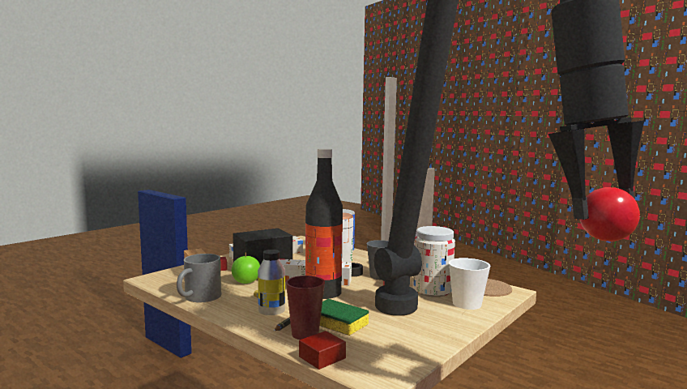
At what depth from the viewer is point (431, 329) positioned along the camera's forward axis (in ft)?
2.810

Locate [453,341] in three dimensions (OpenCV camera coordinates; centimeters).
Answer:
(18.3, 24.5, 81.2)

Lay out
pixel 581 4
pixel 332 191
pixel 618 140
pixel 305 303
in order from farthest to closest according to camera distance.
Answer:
pixel 332 191, pixel 305 303, pixel 618 140, pixel 581 4

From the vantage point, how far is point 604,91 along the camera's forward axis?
0.519 meters

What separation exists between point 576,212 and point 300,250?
864 mm

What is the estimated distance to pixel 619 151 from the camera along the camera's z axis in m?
0.567

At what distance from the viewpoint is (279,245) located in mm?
1153

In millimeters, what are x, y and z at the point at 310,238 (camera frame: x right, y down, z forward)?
(-66, 89, 979)

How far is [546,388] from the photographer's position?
86.46 inches

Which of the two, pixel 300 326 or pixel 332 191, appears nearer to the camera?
pixel 300 326

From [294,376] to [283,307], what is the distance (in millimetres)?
191

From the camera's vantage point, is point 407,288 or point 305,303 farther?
point 407,288

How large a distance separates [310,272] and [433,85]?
44.3 cm

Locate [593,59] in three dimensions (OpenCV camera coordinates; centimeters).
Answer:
(26.5, -14.3, 51.7)

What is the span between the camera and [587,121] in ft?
1.739

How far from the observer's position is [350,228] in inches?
47.57

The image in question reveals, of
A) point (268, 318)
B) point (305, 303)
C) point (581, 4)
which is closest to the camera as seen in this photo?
point (581, 4)

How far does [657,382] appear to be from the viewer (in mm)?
2258

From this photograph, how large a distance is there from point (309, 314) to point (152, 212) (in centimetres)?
186.0

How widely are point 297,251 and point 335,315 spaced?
1.590 ft

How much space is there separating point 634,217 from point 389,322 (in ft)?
1.545

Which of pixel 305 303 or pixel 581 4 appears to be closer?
pixel 581 4

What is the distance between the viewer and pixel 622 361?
2449 mm
